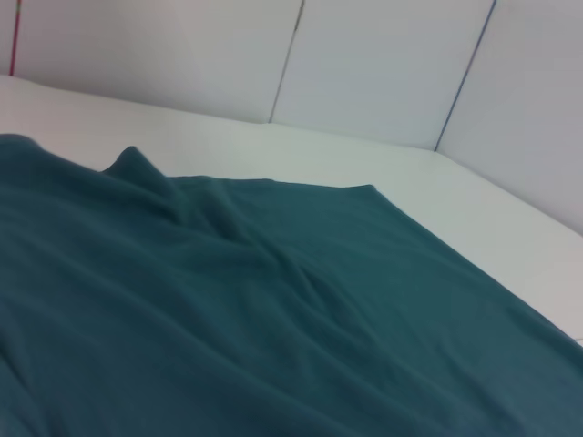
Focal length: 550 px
[request] From the spot at pixel (536,20), how far is the spot at pixel (350,339), in inches?
[reply] About 31.3 inches.
[request] How far away from the viewer does the spot at pixel (47,414) sit, in inches?
[reply] About 10.3 inches.
[request] How far from the camera would you say the spot at pixel (350,339) is, in inches?
[reply] About 15.5 inches.
[request] How much distance lies between the spot at pixel (452,112) and the spot at pixel (391,421), point to point, in inches?
[reply] About 34.7 inches.
[request] whats closer to the camera the spot at pixel (240,37) or the spot at pixel (434,81)
[reply] The spot at pixel (240,37).
[request] Let me know the depth of the spot at pixel (452,112). Report lengths in inches.
[reply] About 43.1 inches.
[request] Give an estimate of the distance between the spot at pixel (434,81) and the spot at pixel (47,414). Report lengths in inches.
[reply] About 37.1 inches.
[request] depth of the spot at pixel (536,20)
Report lengths in inches.
[reply] About 37.3 inches.
